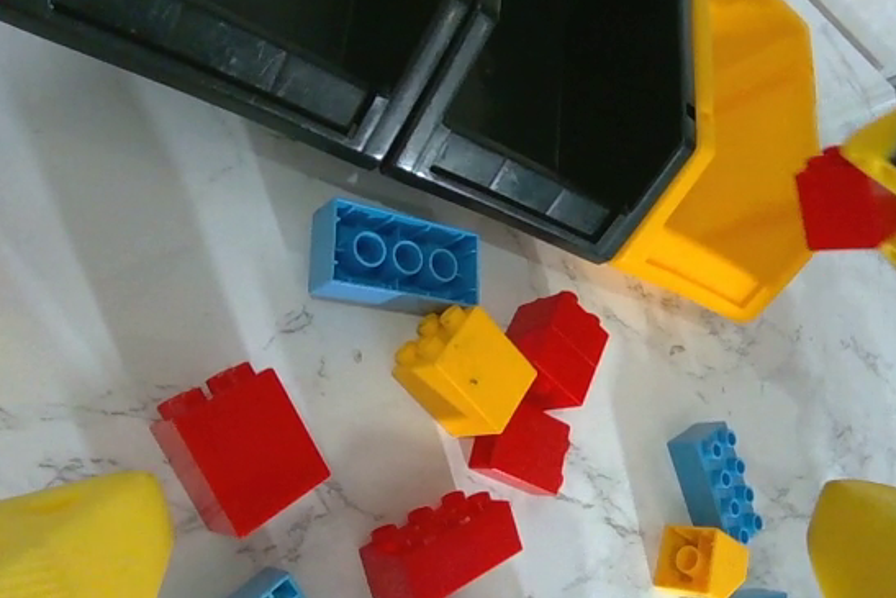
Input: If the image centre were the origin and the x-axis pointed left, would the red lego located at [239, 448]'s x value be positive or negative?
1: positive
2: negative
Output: 1
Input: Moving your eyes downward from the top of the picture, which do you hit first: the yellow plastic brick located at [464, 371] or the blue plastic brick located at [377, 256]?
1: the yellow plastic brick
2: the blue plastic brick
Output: 2
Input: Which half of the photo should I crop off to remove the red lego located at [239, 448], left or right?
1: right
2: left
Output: 2
